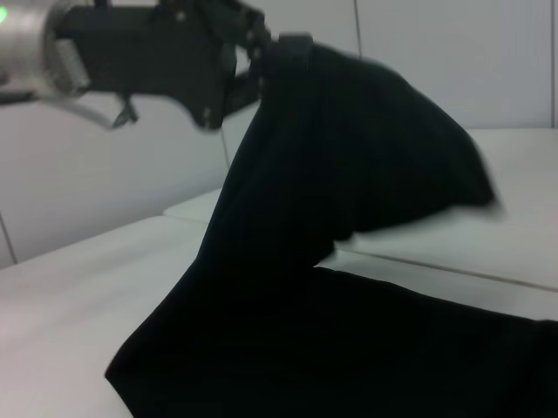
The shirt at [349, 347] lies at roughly 38.1 centimeters from the camera.
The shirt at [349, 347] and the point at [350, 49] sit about 89.2 centimeters from each other.
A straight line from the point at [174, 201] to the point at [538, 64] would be 67.5 centimeters long.
